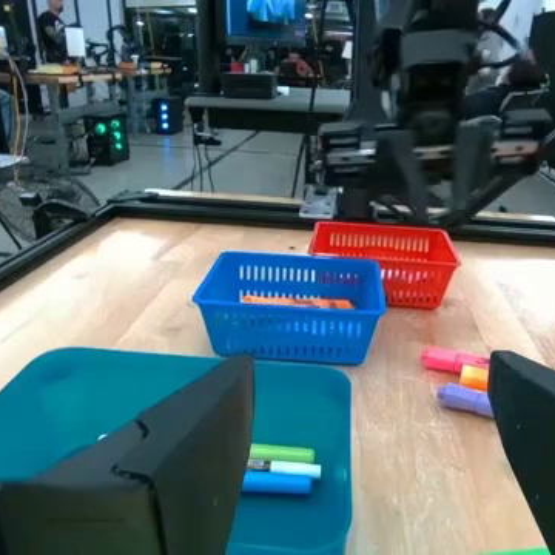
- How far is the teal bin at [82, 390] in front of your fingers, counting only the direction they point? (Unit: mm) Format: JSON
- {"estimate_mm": 165}
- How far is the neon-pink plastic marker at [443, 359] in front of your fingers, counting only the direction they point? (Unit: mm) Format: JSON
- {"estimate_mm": 273}
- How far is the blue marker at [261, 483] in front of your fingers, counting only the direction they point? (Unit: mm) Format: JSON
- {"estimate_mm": 126}
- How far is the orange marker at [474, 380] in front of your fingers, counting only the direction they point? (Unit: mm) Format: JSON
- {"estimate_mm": 237}
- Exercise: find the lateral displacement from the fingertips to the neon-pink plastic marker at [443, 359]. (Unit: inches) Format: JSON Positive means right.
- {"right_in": 3.5}
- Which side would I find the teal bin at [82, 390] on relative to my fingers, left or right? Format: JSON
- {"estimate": "left"}
